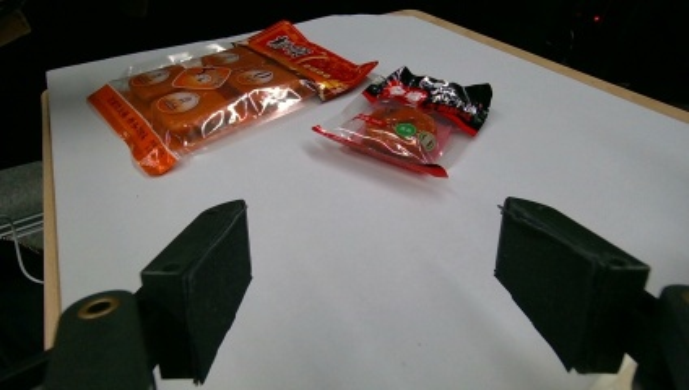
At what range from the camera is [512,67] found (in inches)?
16.60

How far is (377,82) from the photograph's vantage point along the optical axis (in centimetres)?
36.2

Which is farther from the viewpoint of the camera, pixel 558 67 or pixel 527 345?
pixel 558 67

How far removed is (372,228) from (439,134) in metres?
0.11

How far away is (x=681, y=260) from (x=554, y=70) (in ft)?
0.96

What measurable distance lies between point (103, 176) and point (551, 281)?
31.1 centimetres

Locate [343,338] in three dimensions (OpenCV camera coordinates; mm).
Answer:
(0, 74, 182)

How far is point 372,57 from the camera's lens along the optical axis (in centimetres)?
44.5

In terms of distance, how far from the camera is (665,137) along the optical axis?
1.027 ft

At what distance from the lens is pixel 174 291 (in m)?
0.06

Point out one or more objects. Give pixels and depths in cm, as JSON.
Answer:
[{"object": "small red-and-black packet", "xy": [407, 117], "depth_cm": 29.7}, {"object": "large orange packet", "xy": [202, 86], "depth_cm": 33.5}]

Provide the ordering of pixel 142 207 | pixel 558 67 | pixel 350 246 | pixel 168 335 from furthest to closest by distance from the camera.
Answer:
pixel 558 67 > pixel 142 207 > pixel 350 246 > pixel 168 335

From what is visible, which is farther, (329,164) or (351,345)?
(329,164)

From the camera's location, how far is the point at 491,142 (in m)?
0.31

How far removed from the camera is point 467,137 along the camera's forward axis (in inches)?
12.15

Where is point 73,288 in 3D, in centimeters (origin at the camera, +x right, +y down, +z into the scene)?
(-15.7, 5.4, 20.4)

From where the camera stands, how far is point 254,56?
0.40 metres
